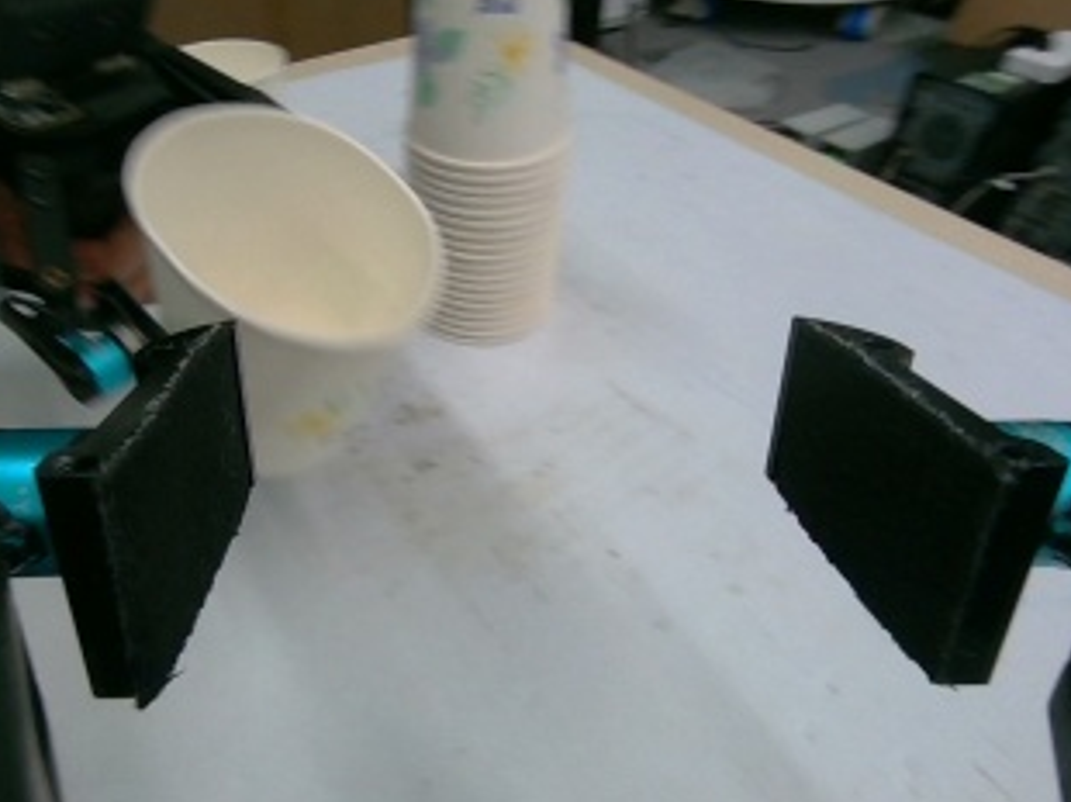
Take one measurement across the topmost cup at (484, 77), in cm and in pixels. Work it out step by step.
True span ≈ 5.9 cm
Edge pixels: (416, 77), (564, 77)
Apparent span = 564 − 416 = 148 px
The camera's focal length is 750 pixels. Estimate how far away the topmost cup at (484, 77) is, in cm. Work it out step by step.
Distance from the camera = focal length × true span ÷ apparent span = 750 × 5.9 ÷ 148 = 29.9 cm
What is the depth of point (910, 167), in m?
1.473
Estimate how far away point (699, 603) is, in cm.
26.3
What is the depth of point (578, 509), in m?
0.293
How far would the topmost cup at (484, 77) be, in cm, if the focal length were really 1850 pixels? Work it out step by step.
Distance from the camera = focal length × true span ÷ apparent span = 1850 × 5.9 ÷ 148 = 73.8 cm
